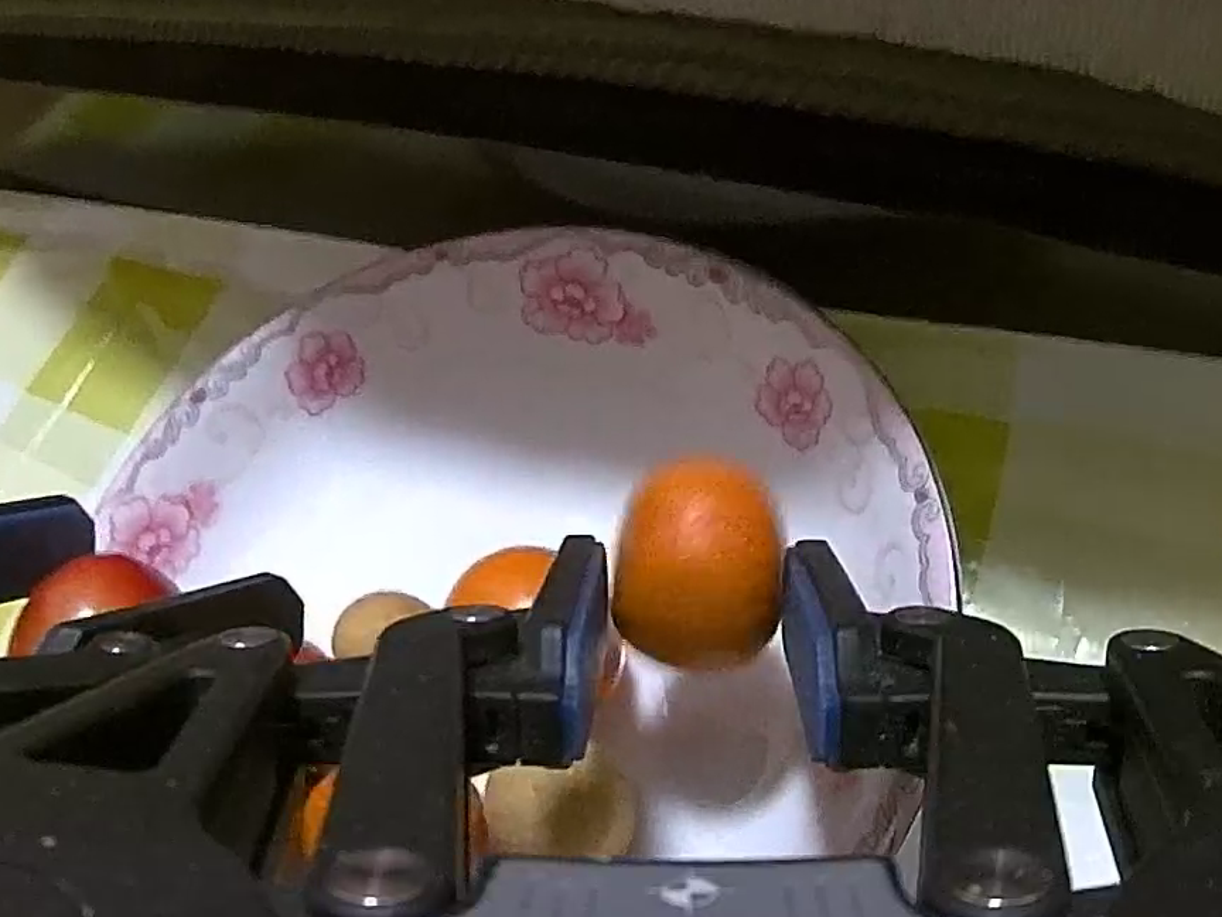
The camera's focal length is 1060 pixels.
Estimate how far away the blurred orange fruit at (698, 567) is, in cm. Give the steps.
Actual size ≈ 2.9 cm
Edge pixels: (689, 671), (709, 457)
Size in the image = √((709 - 689)² + (671 - 457)²) = 215 px
Distance = focal length · actual size / size in the image = 1060 · 2.9 / 215 = 14.3 cm
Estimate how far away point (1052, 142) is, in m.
0.190
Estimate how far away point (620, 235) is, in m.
0.231
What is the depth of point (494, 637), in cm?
10.3
